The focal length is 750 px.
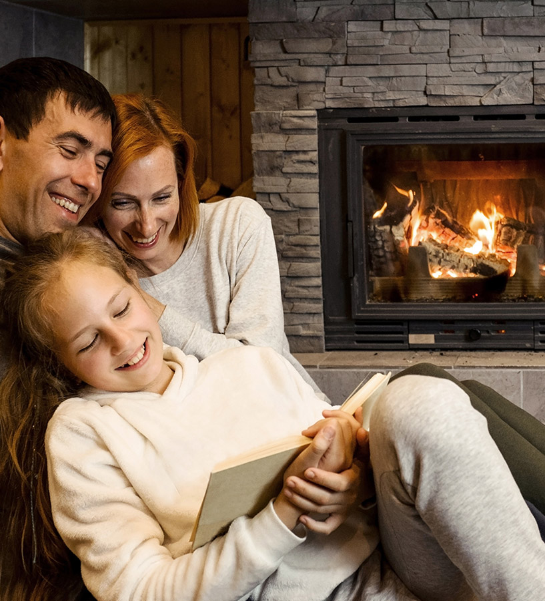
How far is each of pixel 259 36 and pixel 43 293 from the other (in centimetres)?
159

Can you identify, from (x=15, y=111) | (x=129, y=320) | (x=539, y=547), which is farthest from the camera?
(x=15, y=111)

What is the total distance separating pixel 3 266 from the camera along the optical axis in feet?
3.85

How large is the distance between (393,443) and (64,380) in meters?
0.54

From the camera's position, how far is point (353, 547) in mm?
957

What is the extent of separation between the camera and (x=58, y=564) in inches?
42.6

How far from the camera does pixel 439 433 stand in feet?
2.54

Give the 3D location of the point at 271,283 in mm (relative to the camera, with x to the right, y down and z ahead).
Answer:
(-2, -39, 1693)

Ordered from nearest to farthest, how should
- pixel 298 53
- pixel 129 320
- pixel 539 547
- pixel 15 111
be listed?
1. pixel 539 547
2. pixel 129 320
3. pixel 15 111
4. pixel 298 53

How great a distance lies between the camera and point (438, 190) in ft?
8.27

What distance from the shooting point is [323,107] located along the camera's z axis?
240cm

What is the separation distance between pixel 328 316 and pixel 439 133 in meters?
0.70

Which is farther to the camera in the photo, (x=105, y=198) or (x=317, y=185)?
(x=317, y=185)

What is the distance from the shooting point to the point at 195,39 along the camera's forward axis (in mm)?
2867

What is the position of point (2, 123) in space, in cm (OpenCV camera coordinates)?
(-46, -30, 128)

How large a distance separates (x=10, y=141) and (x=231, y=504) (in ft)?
2.56

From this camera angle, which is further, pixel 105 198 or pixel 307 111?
pixel 307 111

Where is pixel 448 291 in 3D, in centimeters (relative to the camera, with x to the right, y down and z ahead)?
(59, -3, 252)

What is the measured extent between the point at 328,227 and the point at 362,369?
1.60 feet

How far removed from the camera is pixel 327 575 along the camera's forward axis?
94cm

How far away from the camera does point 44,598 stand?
1065 millimetres

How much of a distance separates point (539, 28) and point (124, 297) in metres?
1.79

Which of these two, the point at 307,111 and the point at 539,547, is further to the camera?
the point at 307,111
